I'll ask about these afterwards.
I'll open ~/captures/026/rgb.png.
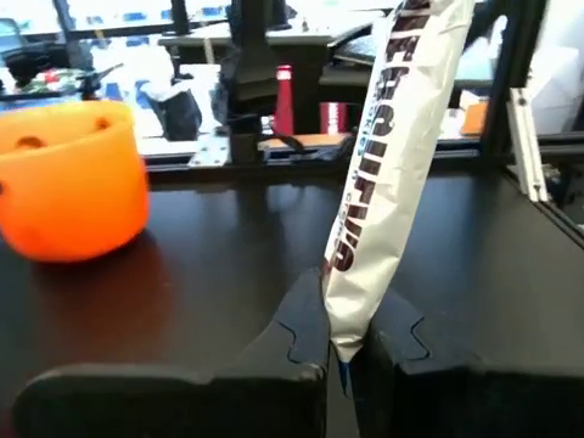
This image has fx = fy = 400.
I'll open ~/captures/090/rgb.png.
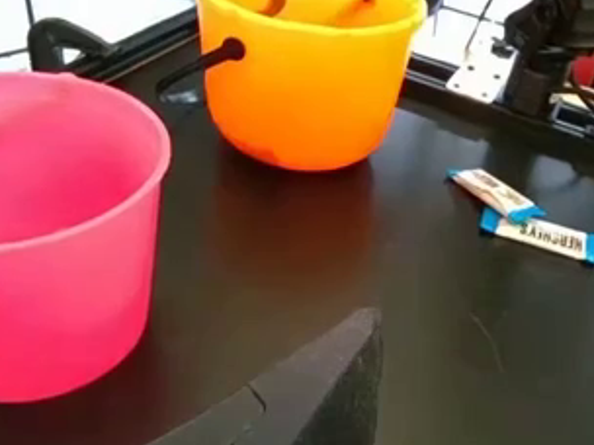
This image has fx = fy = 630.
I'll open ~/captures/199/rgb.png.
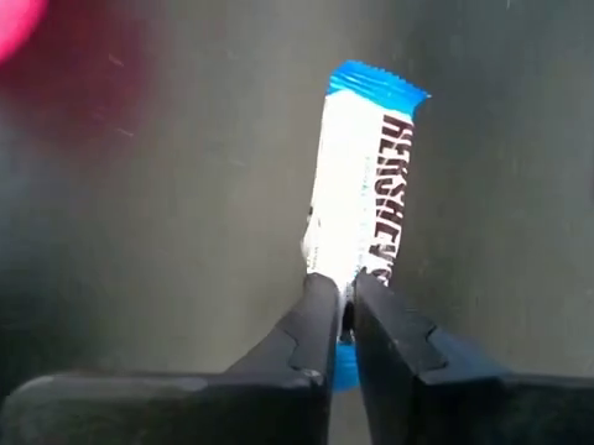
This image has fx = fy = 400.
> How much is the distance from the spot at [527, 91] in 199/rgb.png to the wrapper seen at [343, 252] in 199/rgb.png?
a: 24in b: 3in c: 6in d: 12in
c
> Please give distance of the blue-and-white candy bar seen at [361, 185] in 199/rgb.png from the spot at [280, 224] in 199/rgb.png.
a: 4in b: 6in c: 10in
a
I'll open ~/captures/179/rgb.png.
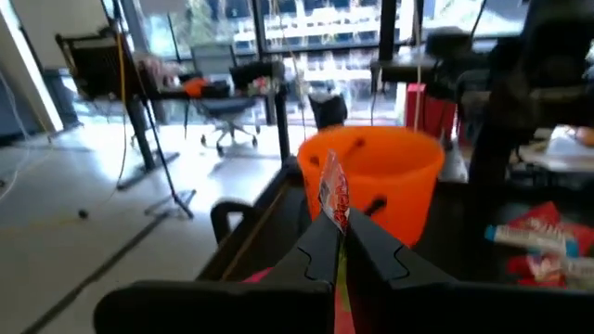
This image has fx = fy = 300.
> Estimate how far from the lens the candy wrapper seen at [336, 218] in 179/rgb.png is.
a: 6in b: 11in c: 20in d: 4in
d
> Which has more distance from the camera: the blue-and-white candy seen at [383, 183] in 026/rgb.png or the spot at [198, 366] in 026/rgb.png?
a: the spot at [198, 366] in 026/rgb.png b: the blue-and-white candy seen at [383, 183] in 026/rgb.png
a
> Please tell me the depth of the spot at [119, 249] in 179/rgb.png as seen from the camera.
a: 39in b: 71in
b
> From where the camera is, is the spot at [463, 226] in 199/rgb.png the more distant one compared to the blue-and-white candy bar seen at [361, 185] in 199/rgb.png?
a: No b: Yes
b
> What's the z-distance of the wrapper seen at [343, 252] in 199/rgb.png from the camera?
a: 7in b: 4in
b
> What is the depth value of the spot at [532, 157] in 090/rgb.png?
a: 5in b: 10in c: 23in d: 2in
c
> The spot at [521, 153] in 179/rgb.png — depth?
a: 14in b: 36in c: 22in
c
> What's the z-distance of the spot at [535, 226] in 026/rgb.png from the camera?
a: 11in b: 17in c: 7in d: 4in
b
